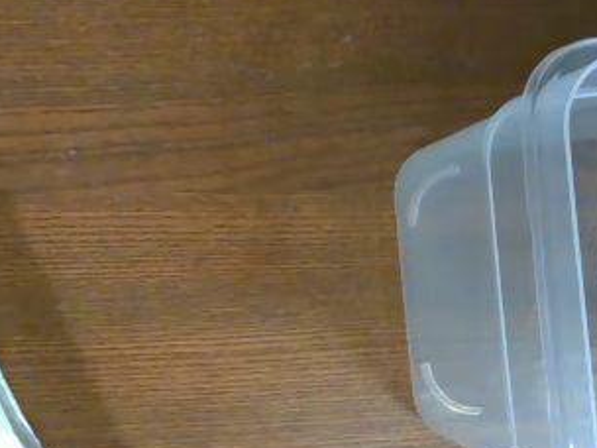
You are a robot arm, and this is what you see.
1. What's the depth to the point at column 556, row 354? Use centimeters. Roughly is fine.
18
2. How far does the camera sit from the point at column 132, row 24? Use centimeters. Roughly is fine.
24
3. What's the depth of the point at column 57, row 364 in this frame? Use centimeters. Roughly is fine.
22
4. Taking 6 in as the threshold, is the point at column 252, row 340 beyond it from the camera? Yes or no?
Yes
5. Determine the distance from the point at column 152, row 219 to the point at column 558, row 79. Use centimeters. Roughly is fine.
14
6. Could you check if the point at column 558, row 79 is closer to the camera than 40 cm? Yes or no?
Yes
